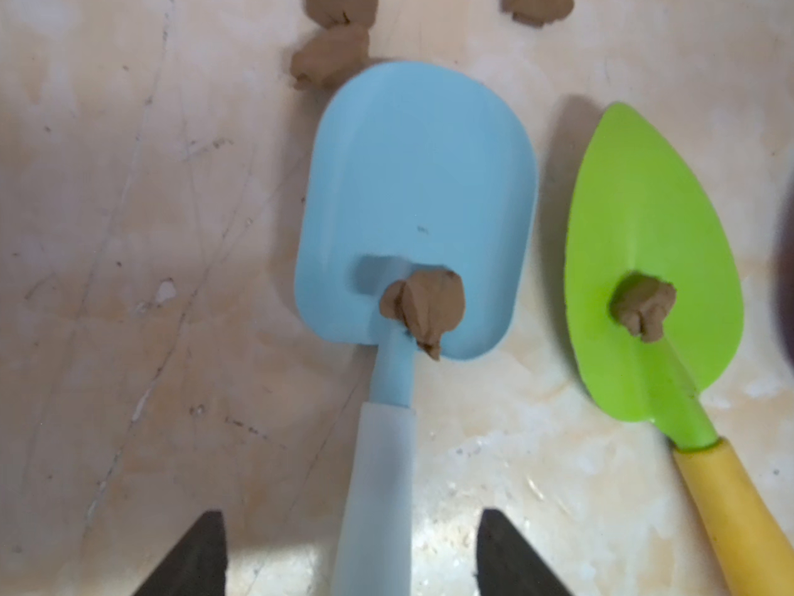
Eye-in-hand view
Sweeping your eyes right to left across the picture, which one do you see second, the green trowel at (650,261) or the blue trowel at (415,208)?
the blue trowel
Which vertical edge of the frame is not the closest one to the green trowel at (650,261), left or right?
left
